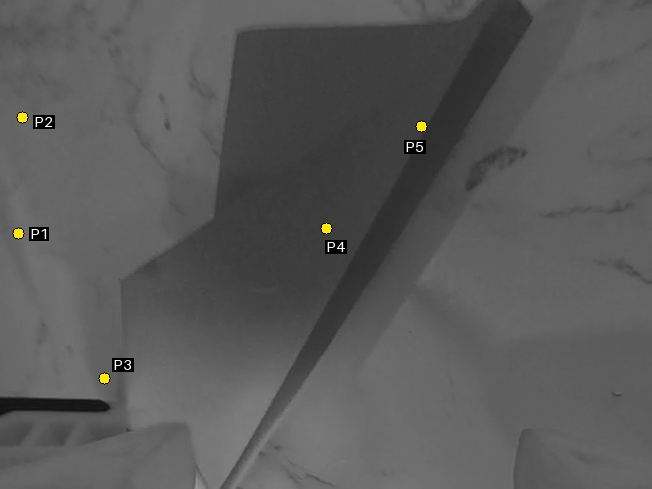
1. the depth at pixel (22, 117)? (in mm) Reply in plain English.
About 255 mm.
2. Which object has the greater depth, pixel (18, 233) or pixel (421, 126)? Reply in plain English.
I think pixel (18, 233).
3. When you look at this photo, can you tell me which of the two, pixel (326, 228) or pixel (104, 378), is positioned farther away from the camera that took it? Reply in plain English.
Probably pixel (104, 378).
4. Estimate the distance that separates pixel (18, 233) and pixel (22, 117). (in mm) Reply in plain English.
Roughly 55 mm.
